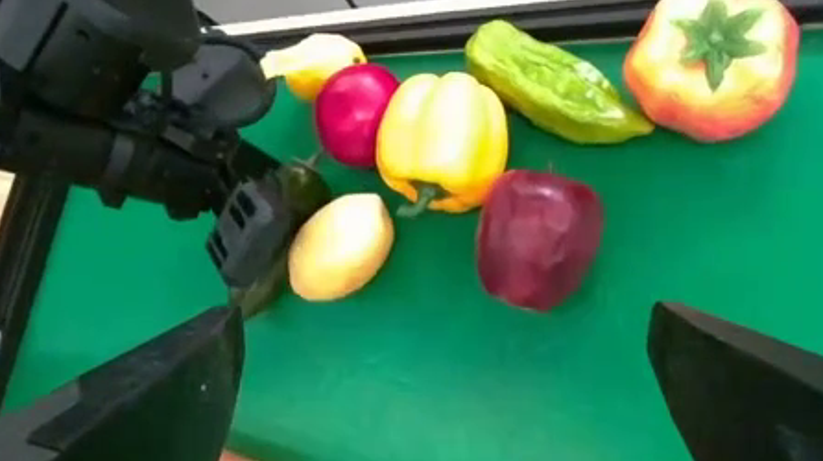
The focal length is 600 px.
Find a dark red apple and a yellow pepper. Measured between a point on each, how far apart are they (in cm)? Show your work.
Dark red apple: pixel (541, 238), depth ≈ 31.0 cm
Yellow pepper: pixel (441, 137), depth ≈ 34.5 cm
Gap across the image ≈ 7.6 cm
Depth gap = 34.5 - 31.0 = 3.5 cm
Straight-line distance = sqrt(gap across the image^2 + depth gap^2) = sqrt(7.6^2 + 3.5^2) = 8.4 cm
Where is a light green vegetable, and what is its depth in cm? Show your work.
Location: (556, 82)
Edges: (465, 45), (645, 135)
Apparent span = sqrt((645 - 465)^2 + (135 - 45)^2) = 201 px
True span ≈ 12.6 cm
Distance = focal length * true span / apparent span = 600 * 12.6 / 201 = 37.6 cm
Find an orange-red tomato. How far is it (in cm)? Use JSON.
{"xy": [715, 63], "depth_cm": 29.1}
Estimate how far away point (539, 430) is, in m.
0.343
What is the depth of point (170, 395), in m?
0.079
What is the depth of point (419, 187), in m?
0.368
